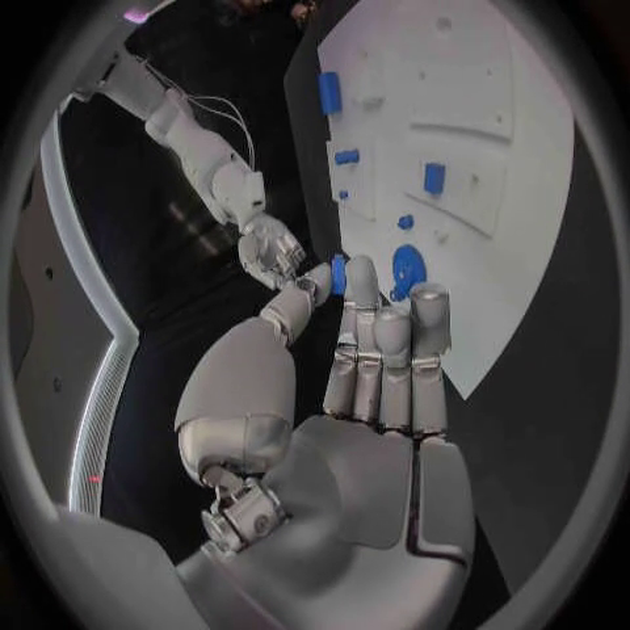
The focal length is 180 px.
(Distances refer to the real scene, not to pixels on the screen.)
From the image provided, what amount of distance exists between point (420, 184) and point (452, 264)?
0.078m

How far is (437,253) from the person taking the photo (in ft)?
0.568

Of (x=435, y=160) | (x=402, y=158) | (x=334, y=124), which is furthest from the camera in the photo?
(x=334, y=124)

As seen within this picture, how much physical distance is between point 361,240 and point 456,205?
23.1cm

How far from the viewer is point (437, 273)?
0.182m

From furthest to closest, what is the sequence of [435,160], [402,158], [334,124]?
1. [334,124]
2. [402,158]
3. [435,160]

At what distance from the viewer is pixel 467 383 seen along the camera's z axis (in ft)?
0.558

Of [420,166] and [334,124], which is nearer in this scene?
[420,166]

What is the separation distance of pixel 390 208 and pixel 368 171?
5.8 centimetres

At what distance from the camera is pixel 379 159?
0.205 m

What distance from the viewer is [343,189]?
31.8 centimetres

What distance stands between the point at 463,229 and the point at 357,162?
0.609ft

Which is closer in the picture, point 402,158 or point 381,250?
point 402,158

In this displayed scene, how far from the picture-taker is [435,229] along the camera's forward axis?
0.165 meters

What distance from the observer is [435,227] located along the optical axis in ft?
0.539

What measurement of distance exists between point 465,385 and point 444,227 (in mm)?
158

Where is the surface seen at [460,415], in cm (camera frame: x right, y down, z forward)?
(21.5, 12.0, 20.0)

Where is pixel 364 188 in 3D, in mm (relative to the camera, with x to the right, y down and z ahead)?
(76, -165, 254)

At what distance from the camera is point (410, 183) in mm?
170

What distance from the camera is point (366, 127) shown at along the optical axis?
20.1 centimetres

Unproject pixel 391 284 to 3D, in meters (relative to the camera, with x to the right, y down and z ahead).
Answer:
(0.129, -0.044, 0.291)

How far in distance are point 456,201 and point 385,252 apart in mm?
160
